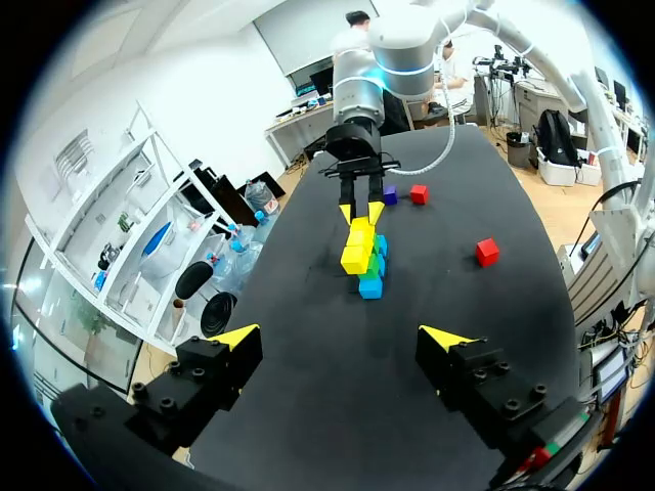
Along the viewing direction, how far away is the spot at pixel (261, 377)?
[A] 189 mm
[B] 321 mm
[B] 321 mm
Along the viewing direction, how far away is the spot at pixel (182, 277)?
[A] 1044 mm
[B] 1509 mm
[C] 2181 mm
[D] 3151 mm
[A] 1044 mm
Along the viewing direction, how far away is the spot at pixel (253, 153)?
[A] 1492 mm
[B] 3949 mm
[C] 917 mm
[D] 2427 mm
[D] 2427 mm
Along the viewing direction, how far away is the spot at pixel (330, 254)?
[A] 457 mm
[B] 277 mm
[A] 457 mm
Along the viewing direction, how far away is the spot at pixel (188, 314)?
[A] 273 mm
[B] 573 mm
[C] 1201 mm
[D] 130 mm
[C] 1201 mm
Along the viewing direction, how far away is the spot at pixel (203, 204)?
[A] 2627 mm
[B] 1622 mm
[B] 1622 mm
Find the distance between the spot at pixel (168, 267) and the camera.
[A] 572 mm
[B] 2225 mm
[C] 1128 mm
[C] 1128 mm
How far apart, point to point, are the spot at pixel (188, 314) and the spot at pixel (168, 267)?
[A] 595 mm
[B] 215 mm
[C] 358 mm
[C] 358 mm
